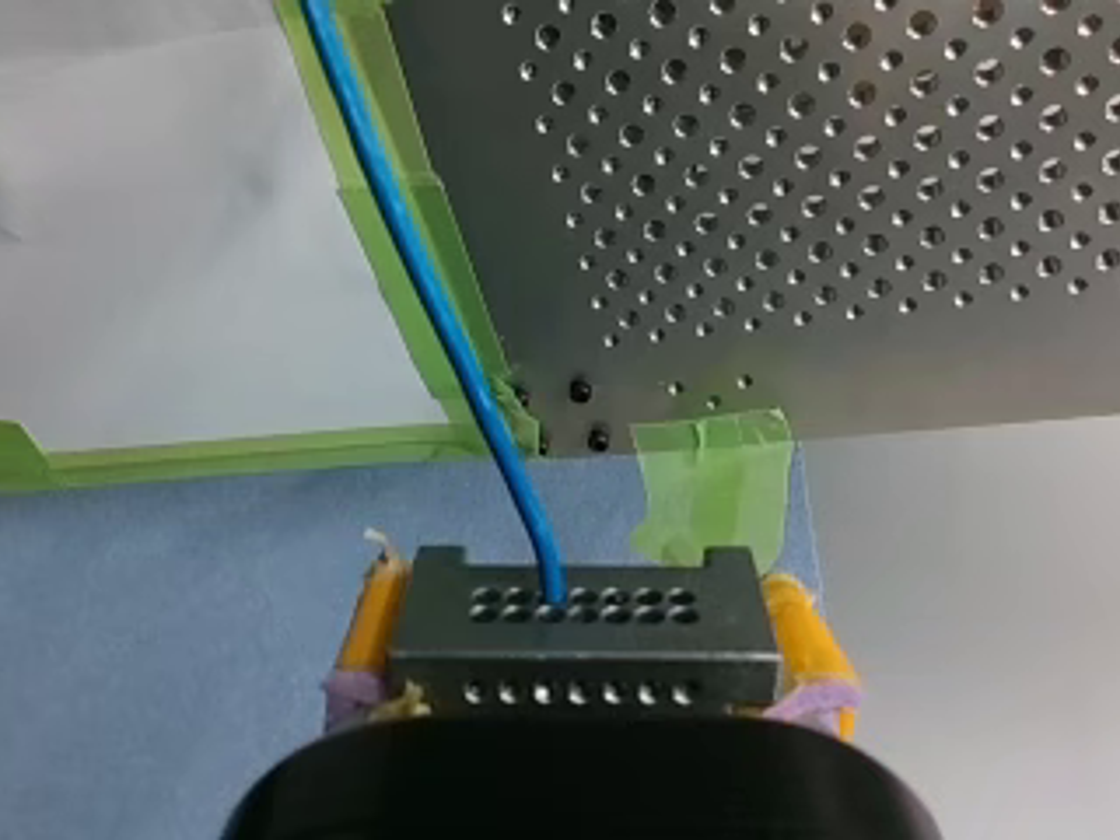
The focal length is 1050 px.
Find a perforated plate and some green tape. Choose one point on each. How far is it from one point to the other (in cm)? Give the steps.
Perforated plate: at (890, 215), depth: about 38.8 cm
Green tape: at (719, 460), depth: about 48.7 cm
Difference across the image: about 10.3 cm
Depth difference = 48.7 - 38.8 = 9.9 cm
Total distance = sqrt(difference across the image^2 + depth difference^2) = sqrt(10.3^2 + 9.9^2) = 14.3 cm
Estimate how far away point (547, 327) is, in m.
0.451
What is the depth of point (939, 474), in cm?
65.8
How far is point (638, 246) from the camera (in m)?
0.415
